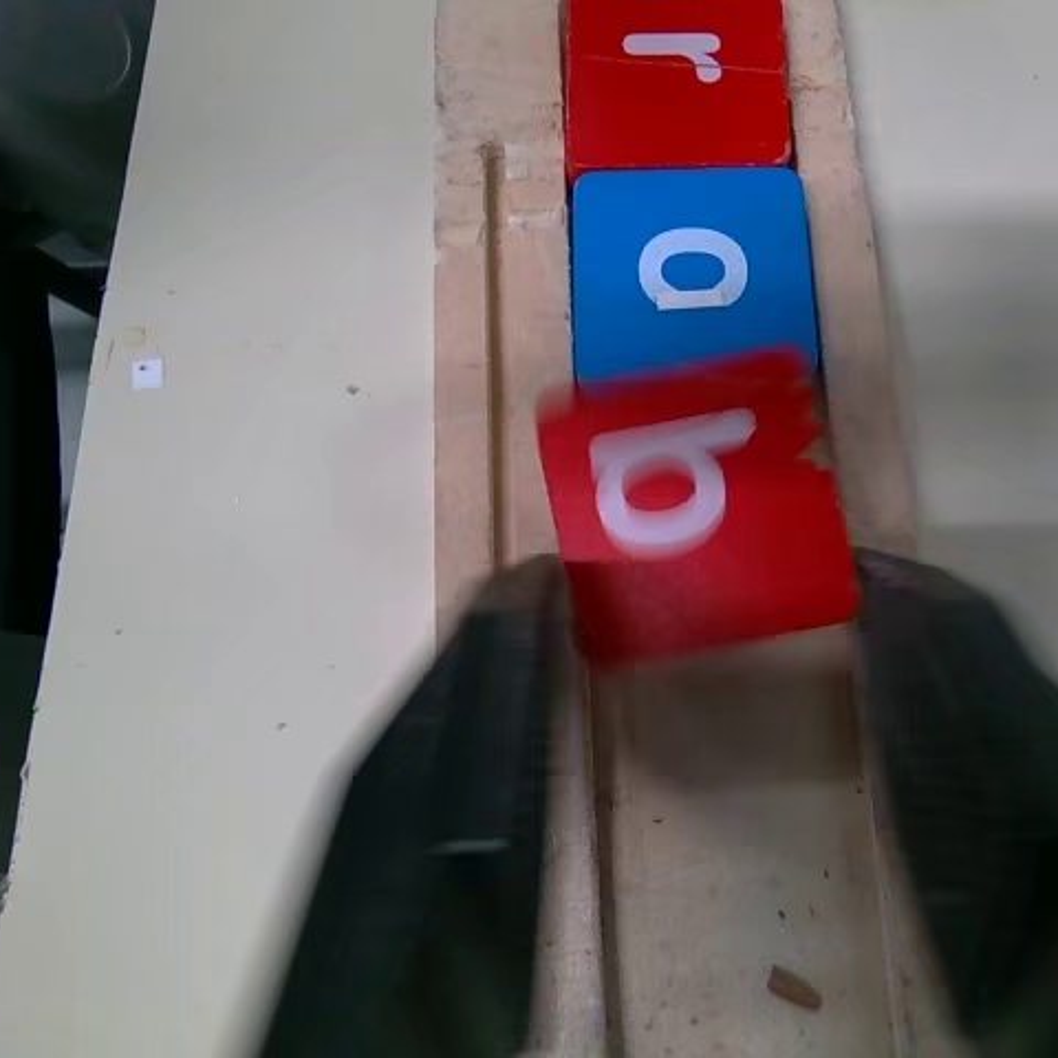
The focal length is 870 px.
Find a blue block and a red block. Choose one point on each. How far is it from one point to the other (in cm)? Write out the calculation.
Blue block: at (666, 296), depth ≈ 11.7 cm
Red block: at (702, 527), depth ≈ 9.6 cm
Gap across the image ≈ 3.1 cm
Depth gap = 11.7 - 9.6 = 2.1 cm
Straight-line distance = sqrt(gap across the image^2 + depth gap^2) = sqrt(3.1^2 + 2.1^2) = 3.7 cm
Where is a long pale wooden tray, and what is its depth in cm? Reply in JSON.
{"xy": [715, 836], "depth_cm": 10.4}
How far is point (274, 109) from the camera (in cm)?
14.0
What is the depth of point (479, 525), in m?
0.115
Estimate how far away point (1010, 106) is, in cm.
13.6
